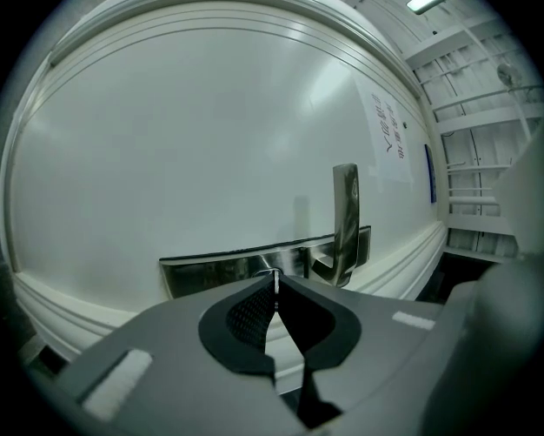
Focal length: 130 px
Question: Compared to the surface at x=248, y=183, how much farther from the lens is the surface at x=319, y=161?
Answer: 2.7 centimeters

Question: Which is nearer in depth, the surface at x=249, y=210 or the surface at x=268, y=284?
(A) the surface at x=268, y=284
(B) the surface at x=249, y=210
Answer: A

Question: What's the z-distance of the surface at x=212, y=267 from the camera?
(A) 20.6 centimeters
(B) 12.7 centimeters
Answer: B

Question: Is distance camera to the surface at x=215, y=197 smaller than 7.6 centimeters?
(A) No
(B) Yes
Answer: A

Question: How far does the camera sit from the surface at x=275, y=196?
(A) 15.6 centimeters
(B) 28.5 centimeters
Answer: A

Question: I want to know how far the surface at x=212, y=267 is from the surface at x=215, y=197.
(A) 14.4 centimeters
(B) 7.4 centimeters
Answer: B

